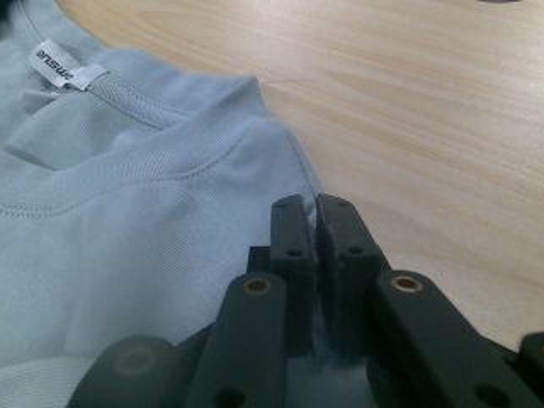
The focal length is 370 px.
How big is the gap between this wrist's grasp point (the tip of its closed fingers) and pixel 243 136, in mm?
35

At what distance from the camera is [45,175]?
0.394 feet

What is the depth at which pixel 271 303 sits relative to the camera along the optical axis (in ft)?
0.216

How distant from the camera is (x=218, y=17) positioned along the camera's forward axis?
0.556ft

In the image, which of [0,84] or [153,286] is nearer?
[153,286]

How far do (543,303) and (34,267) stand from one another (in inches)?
5.46

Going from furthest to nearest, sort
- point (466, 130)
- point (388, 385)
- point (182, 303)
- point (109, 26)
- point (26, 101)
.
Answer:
point (109, 26), point (26, 101), point (466, 130), point (182, 303), point (388, 385)

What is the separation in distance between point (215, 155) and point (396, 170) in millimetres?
60

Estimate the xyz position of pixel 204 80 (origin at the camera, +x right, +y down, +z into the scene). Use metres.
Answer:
(-0.026, -0.047, 0.142)

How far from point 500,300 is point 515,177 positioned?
0.137 ft

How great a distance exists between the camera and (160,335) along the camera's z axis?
87 mm

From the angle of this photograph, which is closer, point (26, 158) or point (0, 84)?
point (26, 158)

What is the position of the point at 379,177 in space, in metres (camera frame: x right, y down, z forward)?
(0.036, -0.009, 0.123)

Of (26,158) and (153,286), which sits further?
(26,158)

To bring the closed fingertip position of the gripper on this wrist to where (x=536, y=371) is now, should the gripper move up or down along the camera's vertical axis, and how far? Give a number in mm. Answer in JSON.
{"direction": "down", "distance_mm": 17}

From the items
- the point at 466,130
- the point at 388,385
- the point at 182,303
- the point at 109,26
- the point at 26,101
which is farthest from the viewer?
the point at 109,26

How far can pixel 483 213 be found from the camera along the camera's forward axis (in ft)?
0.372

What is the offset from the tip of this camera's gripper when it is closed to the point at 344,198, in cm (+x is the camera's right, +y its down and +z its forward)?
(1.3, -1.0, 0.7)

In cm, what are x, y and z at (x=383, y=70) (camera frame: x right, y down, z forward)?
(4.4, -5.3, 14.5)

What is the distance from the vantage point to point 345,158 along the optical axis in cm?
12.8

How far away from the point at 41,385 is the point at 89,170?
62 millimetres

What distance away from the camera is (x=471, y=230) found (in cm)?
11.1

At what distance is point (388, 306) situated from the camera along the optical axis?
6.6 cm

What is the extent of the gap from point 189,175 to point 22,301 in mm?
54

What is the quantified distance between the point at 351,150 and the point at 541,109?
0.228 feet

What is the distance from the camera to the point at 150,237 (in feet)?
0.320

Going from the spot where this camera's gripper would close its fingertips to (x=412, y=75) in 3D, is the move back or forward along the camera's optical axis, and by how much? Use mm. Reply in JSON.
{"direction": "forward", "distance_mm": 30}
